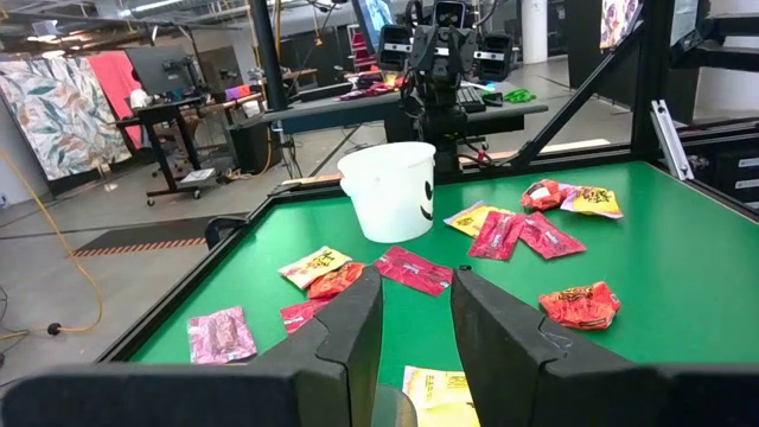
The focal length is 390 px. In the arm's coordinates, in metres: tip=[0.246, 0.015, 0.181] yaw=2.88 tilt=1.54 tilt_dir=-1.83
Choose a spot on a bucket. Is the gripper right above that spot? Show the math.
Bucket: pixel (386, 183)
Spot straight below the gripper: below the picture
Error right in the picture ≈ -0.022 m
Error up in the picture ≈ 0.394 m
Picture right, in the arm's axes = (cos(yaw), sin(yaw)) = (cos(2.88), sin(2.88)) = (-0.966, 0.259)
Picture up, in the arm's axes = (-sin(yaw), cos(yaw)) = (-0.259, -0.966)
Move = error right × picture right + error up × picture up = -0.022 × (-0.966, 0.259) + 0.394 × (-0.259, -0.966) = (-0.081, -0.386) m
Goal = tip + move = (0.246, 0.015) + (-0.081, -0.386) = (0.165, -0.371) m
Distance to move = √((-0.081)² + (-0.386)²) = 0.394 m
Lined up (within 0.02 m)? 0.394 ≥ 0.02, so no
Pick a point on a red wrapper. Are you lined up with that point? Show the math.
Red wrapper: pixel (401, 266)
Spot straight below the gripper: below the picture
Error right in the picture ≈ -0.017 m
Error up in the picture ≈ 0.340 m
Picture right, in the arm's axes = (cos(yaw), sin(yaw)) = (cos(2.88), sin(2.88)) = (-0.966, 0.259)
Picture up, in the arm's axes = (-sin(yaw), cos(yaw)) = (-0.259, -0.966)
Move = error right × picture right + error up × picture up = -0.017 × (-0.966, 0.259) + 0.340 × (-0.259, -0.966) = (-0.072, -0.333) m
Goal = tip + move = (0.246, 0.015) + (-0.072, -0.333) = (0.174, -0.318) m
Distance to move = √((-0.072)² + (-0.333)²) = 0.341 m
Lined up (within 0.02 m)? 0.341 ≥ 0.02, so no
